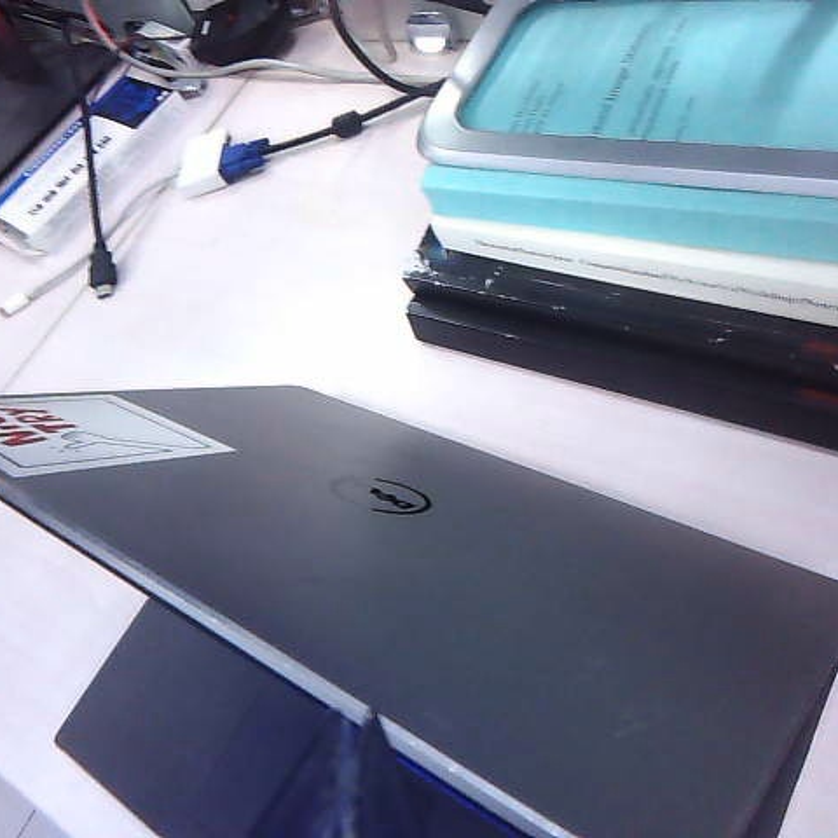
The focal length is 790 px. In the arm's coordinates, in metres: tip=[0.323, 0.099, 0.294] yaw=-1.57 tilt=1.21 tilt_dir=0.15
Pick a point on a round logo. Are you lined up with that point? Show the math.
Round logo: at (386, 498)
Going straight down, the gripper lands at: (500, 817)
Gap right in the image ≈ -0.069 m
Gap up in the image ≈ 0.127 m
Image right, in the arm's axes = (cos(yaw), sin(yaw)) = (cos(-1.57), sin(-1.57)) = (0.001, -1.000)
Image up, in the arm's axes = (-sin(yaw), cos(yaw)) = (1.000, 0.001)
Move = gap right · image right + gap up · image up = -0.069 · (0.001, -1.000) + 0.127 · (1.000, 0.001) = (0.127, 0.069) m
New position = tip + move = (0.323, 0.099) + (0.127, 0.069) = (0.450, 0.168) m
Distance to move = √(0.127² + 0.069²) = 0.145 m
Lined up (within 0.02 m)? 0.145 ≥ 0.02, so no
